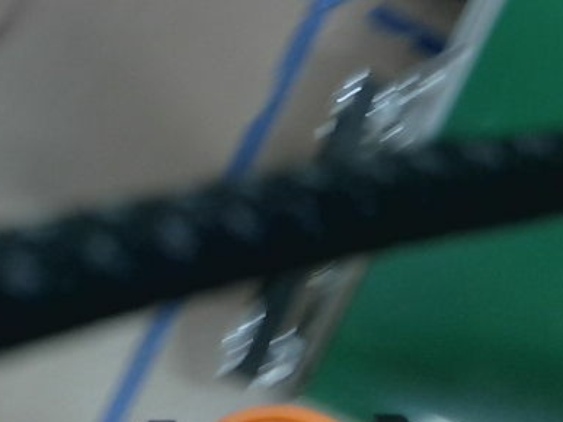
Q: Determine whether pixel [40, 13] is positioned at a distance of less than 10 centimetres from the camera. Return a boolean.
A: False
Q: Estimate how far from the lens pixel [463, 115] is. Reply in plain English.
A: I'd estimate 24.3 centimetres.
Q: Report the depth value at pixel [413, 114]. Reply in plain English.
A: It's about 25.8 centimetres away.
